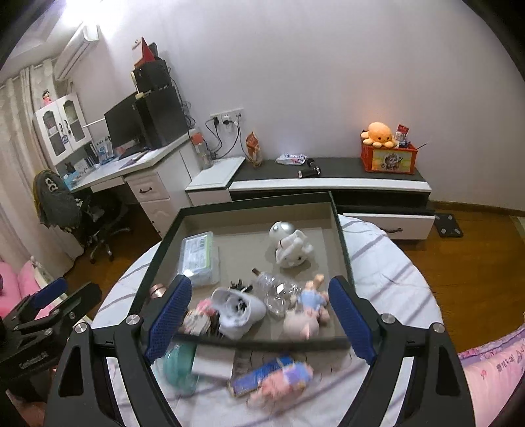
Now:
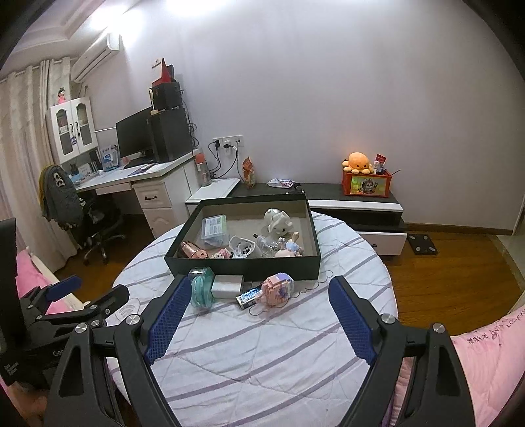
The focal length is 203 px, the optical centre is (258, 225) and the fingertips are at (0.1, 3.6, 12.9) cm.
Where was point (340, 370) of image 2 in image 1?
out of view
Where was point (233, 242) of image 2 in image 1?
[220, 294]
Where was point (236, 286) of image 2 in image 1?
[226, 368]
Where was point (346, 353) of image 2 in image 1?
out of view
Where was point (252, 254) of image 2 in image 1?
[250, 319]
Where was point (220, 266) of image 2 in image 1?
[199, 338]
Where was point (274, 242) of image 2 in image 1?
[284, 284]
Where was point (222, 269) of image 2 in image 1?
[205, 340]
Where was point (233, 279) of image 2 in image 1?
[222, 355]
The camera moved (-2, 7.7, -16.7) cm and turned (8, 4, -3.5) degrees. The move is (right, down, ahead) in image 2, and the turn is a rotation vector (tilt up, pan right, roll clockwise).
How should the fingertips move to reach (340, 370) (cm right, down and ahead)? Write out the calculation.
Same point in image 1: out of view, so can't triangulate
Estimated depth ≈ 19.1 cm
Right of the camera ≈ 10.2 cm
Down from the camera ≈ 18.2 cm
Offset = (right, down, depth) - fingertips = (10.2, 18.2, 19.1) - (0.1, 3.6, 12.9) = (10.1, 14.6, 6.2) cm
Between the fingers? no
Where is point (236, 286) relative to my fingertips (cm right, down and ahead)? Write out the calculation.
Same point in image 1: (226, 368)
Lens distortion: too large to triangulate
Estimated depth ≈ 32.0 cm
Right of the camera ≈ -3.7 cm
Down from the camera ≈ 10.0 cm
Offset = (right, down, depth) - fingertips = (-3.7, 10.0, 32.0) - (0.1, 3.6, 12.9) = (-3.8, 6.4, 19.1) cm
Between the fingers? no
